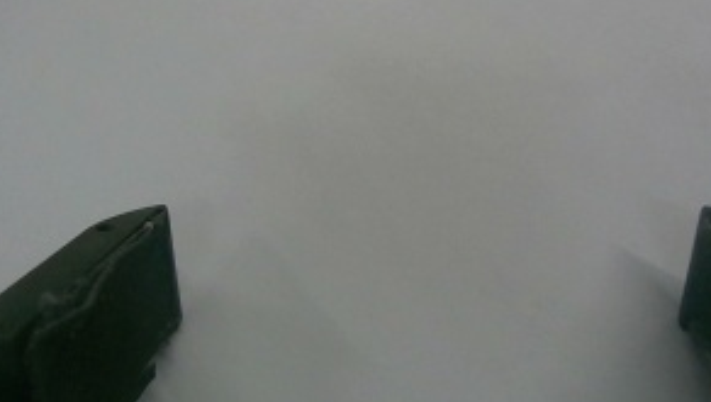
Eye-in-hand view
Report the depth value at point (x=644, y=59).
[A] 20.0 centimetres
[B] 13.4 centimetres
[B] 13.4 centimetres
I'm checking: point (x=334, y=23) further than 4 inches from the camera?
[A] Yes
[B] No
[A] Yes
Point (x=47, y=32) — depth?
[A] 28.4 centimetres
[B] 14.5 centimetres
[B] 14.5 centimetres
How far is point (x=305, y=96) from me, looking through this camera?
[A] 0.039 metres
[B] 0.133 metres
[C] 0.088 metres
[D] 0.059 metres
[B] 0.133 metres
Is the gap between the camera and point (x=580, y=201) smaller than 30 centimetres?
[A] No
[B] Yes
[B] Yes
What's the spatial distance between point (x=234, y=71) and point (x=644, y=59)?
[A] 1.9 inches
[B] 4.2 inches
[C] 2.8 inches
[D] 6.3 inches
[B] 4.2 inches
